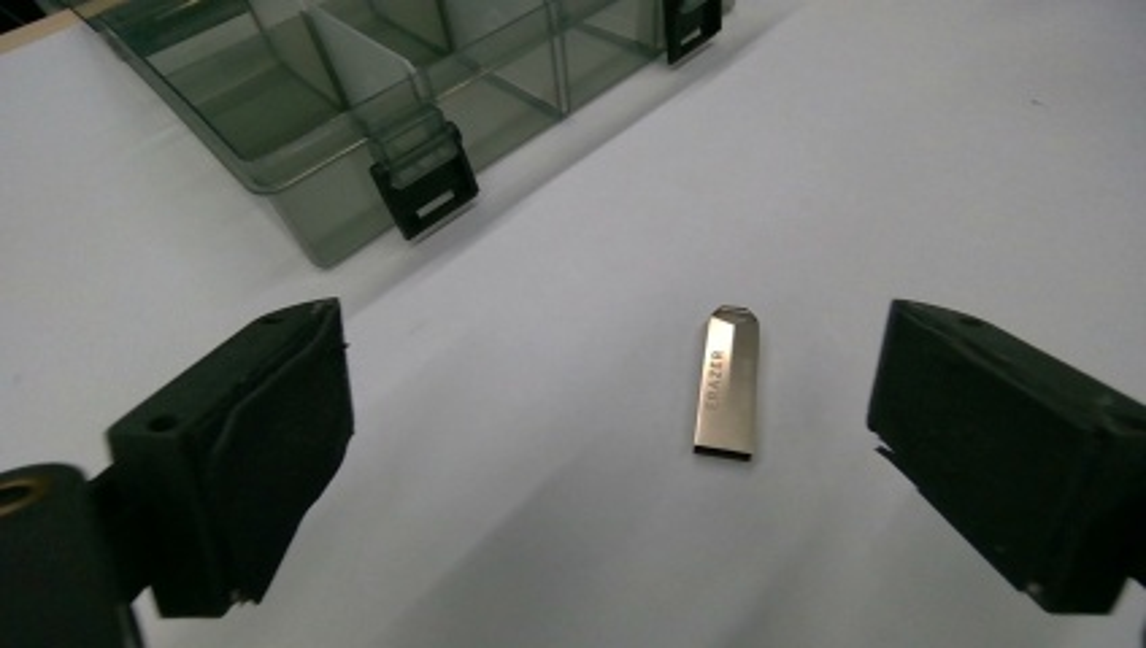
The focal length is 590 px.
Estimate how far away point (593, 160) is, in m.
0.19
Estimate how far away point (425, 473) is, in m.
0.13
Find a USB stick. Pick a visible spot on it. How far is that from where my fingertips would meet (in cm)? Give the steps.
Where the fingertips would meet: at (623, 363), depth ≈ 11.4 cm
USB stick: at (728, 382), depth ≈ 13.3 cm
Forward = object depth - fingertip depth = 13.3 - 11.4 = 1.9 cm
Right of the fingertips ≈ 2.6 cm
Down from the fingertips ≈ 0.6 cm
Straight-line distance = √(forward² + right² + down²) = √(1.9² + 2.6² + 0.6²) = 3.3 cm
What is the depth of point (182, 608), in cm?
6.5
